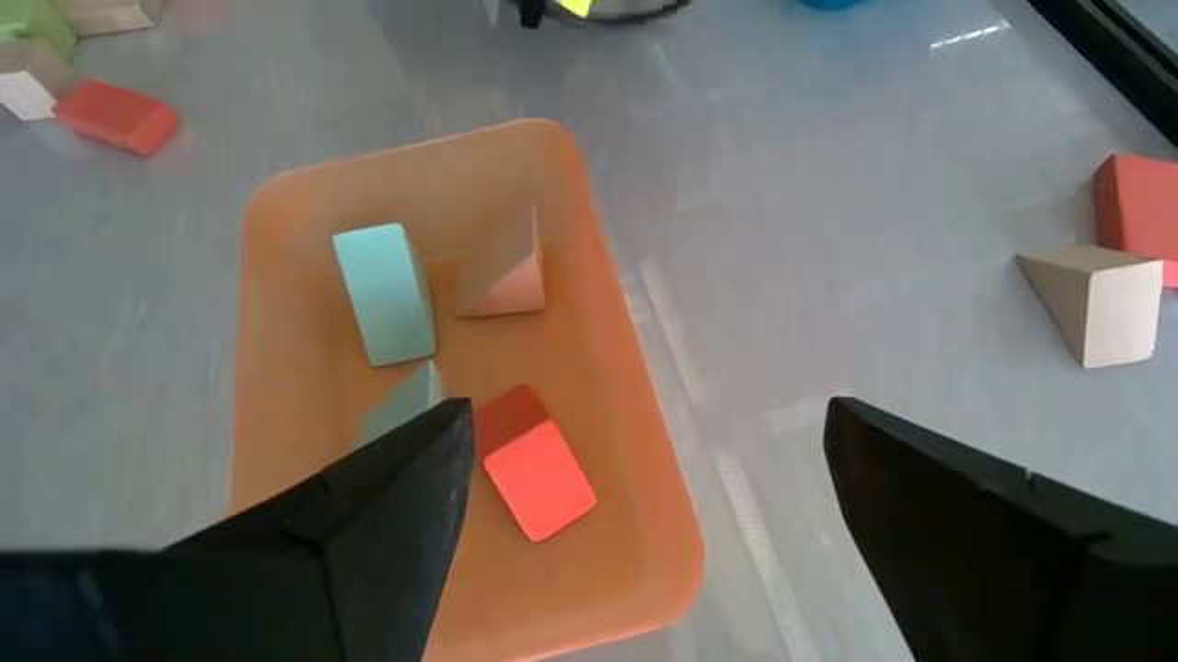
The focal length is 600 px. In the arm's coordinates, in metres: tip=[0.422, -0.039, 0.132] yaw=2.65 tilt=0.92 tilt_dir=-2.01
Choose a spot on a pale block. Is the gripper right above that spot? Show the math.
Pale block: at (501, 273)
Where the gripper would land: (640, 565)
Error right in the image ~ -0.053 m
Error up in the image ~ 0.110 m
Image right, in the arm's axes = (cos(yaw), sin(yaw)) = (cos(2.65), sin(2.65)) = (-0.882, 0.472)
Image up, in the arm's axes = (-sin(yaw), cos(yaw)) = (-0.472, -0.882)
Move = error right * image right + error up * image up = -0.053 * (-0.882, 0.472) + 0.110 * (-0.472, -0.882) = (-0.005, -0.122) m
New position = tip + move = (0.422, -0.039) + (-0.005, -0.122) = (0.417, -0.161) m
Length of the move = sqrt((-0.005)**2 + (-0.122)**2) = 0.122 m
Lined up (within 0.02 m)? 0.122 >= 0.02, so no
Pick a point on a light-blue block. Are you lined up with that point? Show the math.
Light-blue block: at (387, 284)
Where the gripper would land: (640, 565)
Error right in the image ~ -0.100 m
Error up in the image ~ 0.105 m
Image right, in the arm's axes = (cos(yaw), sin(yaw)) = (cos(2.65), sin(2.65)) = (-0.882, 0.472)
Image up, in the arm's axes = (-sin(yaw), cos(yaw)) = (-0.472, -0.882)
Move = error right * image right + error up * image up = -0.100 * (-0.882, 0.472) + 0.105 * (-0.472, -0.882) = (0.039, -0.140) m
New position = tip + move = (0.422, -0.039) + (0.039, -0.140) = (0.461, -0.179) m
Length of the move = sqrt(0.039**2 + (-0.140)**2) = 0.145 m
Lined up (within 0.02 m)? 0.145 >= 0.02, so no
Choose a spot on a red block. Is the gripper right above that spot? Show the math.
Red block: at (116, 116)
Where the gripper would land: (640, 565)
Error right in the image ~ -0.277 m
Error up in the image ~ 0.228 m
Image right, in the arm's axes = (cos(yaw), sin(yaw)) = (cos(2.65), sin(2.65)) = (-0.882, 0.472)
Image up, in the arm's axes = (-sin(yaw), cos(yaw)) = (-0.472, -0.882)
Move = error right * image right + error up * image up = -0.277 * (-0.882, 0.472) + 0.228 * (-0.472, -0.882) = (0.137, -0.332) m
New position = tip + move = (0.422, -0.039) + (0.137, -0.332) = (0.559, -0.371) m
Length of the move = sqrt(0.137**2 + (-0.332)**2) = 0.359 m
Lined up (within 0.02 m)? 0.359 >= 0.02, so no
